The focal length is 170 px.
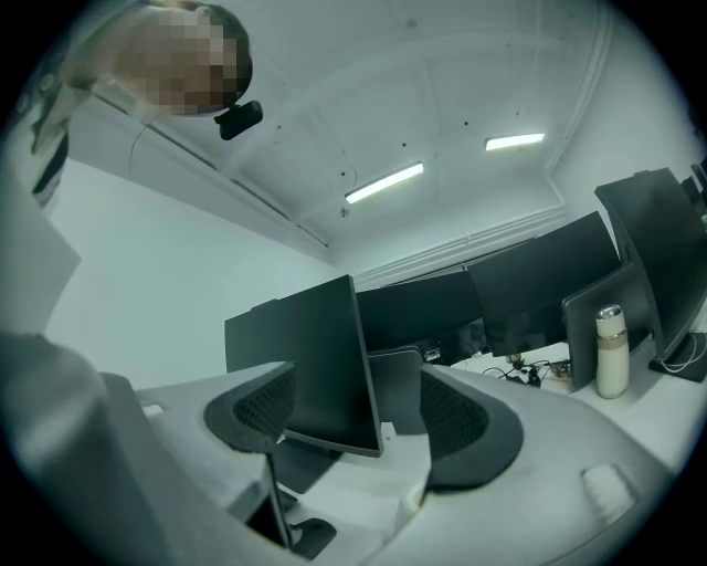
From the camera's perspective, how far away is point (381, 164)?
233.5cm

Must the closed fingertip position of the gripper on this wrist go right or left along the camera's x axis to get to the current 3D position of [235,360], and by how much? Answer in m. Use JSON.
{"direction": "left", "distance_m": 0.357}

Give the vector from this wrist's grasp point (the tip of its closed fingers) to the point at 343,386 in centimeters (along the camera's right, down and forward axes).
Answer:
(-1.0, 12.0, 14.6)

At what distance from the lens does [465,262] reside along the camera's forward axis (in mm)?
2987

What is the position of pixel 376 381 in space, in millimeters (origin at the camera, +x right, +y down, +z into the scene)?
(61, 264, 406)

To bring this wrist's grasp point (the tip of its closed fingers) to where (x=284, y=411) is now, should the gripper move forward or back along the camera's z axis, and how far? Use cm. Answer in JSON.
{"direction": "back", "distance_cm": 3.4}

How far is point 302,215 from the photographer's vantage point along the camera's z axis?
9.548 ft

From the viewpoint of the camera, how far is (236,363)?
423 mm

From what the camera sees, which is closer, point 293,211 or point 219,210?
point 219,210

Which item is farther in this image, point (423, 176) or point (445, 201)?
point (445, 201)

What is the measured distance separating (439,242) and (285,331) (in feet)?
10.137

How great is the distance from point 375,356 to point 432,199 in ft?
11.542

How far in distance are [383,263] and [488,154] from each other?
9.227 feet

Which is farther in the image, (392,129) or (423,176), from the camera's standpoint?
(423,176)

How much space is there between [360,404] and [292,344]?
0.177m

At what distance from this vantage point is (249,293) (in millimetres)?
1643

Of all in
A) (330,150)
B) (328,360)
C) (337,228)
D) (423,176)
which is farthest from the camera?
(337,228)

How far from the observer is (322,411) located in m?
0.261

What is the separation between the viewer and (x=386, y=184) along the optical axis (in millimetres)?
2069

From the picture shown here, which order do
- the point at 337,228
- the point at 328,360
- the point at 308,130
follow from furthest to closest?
the point at 337,228 → the point at 308,130 → the point at 328,360

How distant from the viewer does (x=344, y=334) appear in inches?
10.69

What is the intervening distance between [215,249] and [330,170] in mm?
2011

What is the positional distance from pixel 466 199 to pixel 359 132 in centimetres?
229.2

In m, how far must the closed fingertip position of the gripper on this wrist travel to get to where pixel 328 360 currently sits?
0.192

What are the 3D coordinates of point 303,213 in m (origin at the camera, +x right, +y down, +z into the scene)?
(-0.930, -1.288, 2.910)

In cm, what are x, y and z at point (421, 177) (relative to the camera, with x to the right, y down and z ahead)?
(120.3, -186.5, 254.1)

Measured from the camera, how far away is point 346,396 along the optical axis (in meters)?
0.246
